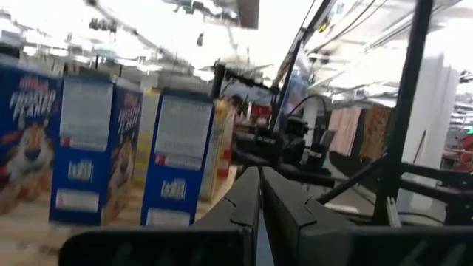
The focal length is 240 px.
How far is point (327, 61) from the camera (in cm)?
458.1
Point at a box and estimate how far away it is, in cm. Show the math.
Position in the image: (96, 151)
Edges: (87, 223), (104, 78)
Size in pixels = √((104 − 87)² + (223 − 78)²) = 146 px
True size ≈ 11.7 cm
Depth = focal length × true size / size in pixels = 240 × 11.7 / 146 = 19.2 cm
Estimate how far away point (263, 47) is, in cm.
457.3
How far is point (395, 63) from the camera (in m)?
4.355
